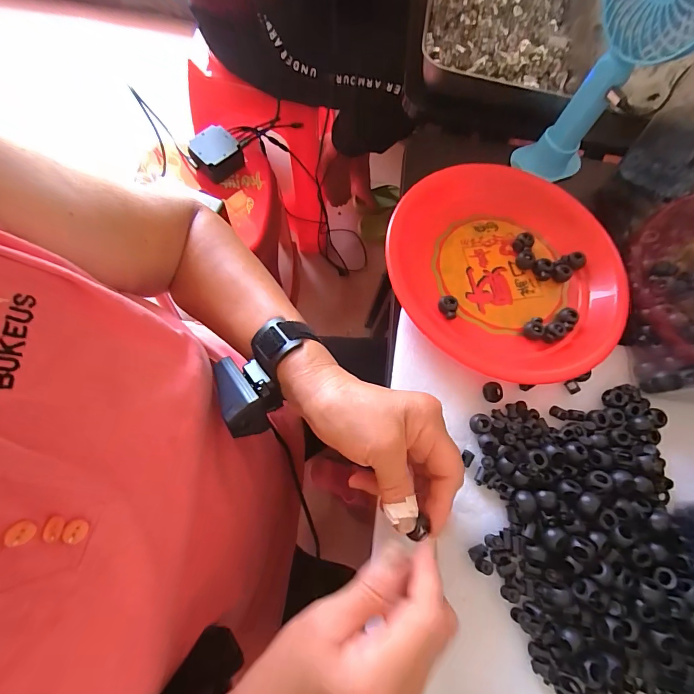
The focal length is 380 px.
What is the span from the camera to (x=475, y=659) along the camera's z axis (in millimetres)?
277

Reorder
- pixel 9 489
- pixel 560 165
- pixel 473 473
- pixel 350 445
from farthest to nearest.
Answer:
1. pixel 560 165
2. pixel 473 473
3. pixel 350 445
4. pixel 9 489

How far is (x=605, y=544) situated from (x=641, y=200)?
330 millimetres

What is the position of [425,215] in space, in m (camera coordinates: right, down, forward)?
(0.078, -0.130, 0.378)

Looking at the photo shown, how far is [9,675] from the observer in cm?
17.2

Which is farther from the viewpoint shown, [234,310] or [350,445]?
[234,310]

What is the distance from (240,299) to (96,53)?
1.70 meters

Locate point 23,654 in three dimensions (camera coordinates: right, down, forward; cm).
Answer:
(-14.9, 14.2, 17.7)

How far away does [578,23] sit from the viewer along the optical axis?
0.49 m

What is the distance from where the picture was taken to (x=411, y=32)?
66.6 centimetres

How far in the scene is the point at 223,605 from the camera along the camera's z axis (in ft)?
1.03

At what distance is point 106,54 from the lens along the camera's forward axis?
1.39m

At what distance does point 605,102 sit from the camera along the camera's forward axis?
353 millimetres

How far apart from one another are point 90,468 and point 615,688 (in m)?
0.39

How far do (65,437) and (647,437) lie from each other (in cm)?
42.9

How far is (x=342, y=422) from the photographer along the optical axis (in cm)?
24.9

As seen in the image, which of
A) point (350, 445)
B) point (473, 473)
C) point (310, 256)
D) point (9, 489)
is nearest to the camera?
point (9, 489)

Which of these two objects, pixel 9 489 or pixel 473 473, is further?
pixel 473 473

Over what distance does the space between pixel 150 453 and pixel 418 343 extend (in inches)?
8.91

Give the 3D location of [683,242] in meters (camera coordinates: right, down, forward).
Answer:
(0.306, -0.095, 0.348)

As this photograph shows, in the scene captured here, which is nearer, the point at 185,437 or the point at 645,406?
the point at 185,437

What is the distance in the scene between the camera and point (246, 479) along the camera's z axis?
335 mm

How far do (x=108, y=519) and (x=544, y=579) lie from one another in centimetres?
30.4
